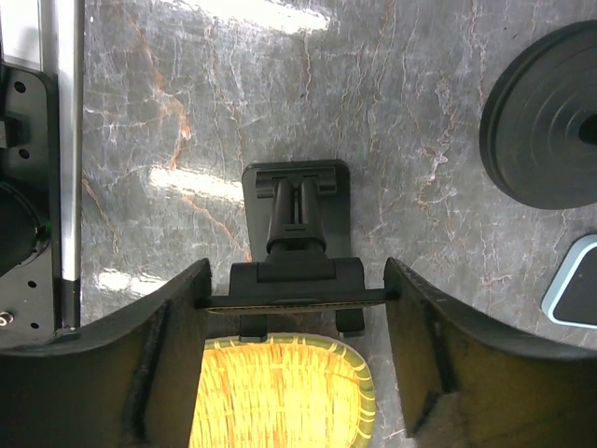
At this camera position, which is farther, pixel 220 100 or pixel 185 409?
pixel 220 100

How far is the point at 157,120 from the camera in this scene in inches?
8.94

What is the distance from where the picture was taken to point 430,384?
0.309 feet

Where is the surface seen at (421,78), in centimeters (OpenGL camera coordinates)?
(7.0, 8.8, -21.8)

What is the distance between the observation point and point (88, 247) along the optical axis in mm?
265

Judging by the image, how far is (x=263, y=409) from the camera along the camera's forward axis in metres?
0.327

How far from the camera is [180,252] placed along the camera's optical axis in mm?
267

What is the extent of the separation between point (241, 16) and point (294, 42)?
0.032 meters

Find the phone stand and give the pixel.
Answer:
(297, 219)

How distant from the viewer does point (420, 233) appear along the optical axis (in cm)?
26.2

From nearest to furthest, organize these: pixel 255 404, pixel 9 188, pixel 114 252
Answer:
pixel 9 188 < pixel 114 252 < pixel 255 404

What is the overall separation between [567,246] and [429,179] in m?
0.123

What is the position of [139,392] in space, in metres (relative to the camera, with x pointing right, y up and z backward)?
(-0.037, -0.037, -0.081)

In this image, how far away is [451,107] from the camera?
0.225 metres

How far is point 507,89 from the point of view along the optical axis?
8.27 inches

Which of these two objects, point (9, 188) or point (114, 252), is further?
point (114, 252)

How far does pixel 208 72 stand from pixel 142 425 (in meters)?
0.191

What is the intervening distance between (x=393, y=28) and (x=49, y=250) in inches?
10.50
